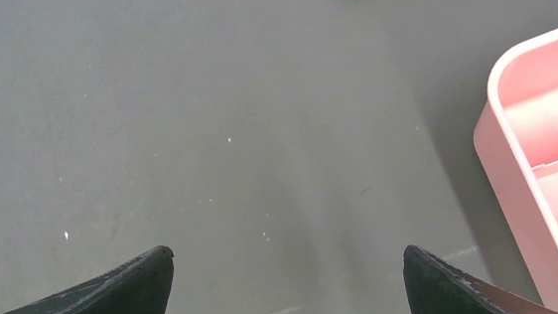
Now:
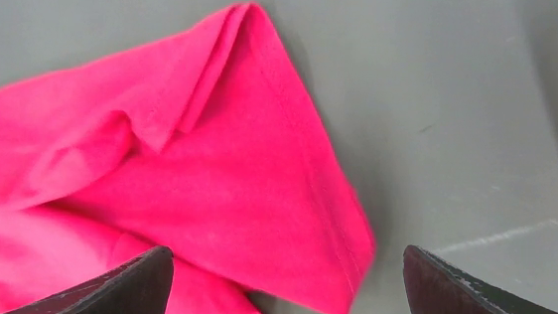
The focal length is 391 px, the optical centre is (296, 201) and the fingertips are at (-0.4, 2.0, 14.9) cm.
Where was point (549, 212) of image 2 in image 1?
[458, 245]
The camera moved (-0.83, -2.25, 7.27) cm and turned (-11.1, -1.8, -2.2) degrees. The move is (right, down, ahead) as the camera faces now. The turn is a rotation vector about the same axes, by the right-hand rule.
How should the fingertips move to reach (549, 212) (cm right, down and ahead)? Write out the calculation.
Match in image 1: (458, 245)
Lens distortion: small
Corrected for the turn = (458, 245) rotated by (11.1, 1.8, 2.2) degrees = (471, 176)
Shift in x = 471 - 549 = -78 px
Pixels from centre = 471 - 296 = 175 px
Depth = (focal length · move right - pixels from centre · move ahead) / shift = (391 · (-0.83) - 175 · 7.27) / (-78) = (-324.53 - 1272.25) / (-78) = -1596.78 / (-78) = 20.5 cm
Right of the camera ≈ 13.5 cm
Down from the camera ≈ 0.6 cm
Offset = (right, down, depth) - fingertips = (13.5, 0.6, 20.5) - (-0.4, 2.0, 14.9) = (13.9, -1.4, 5.6) cm
Would closing now pinch that exact spot? no
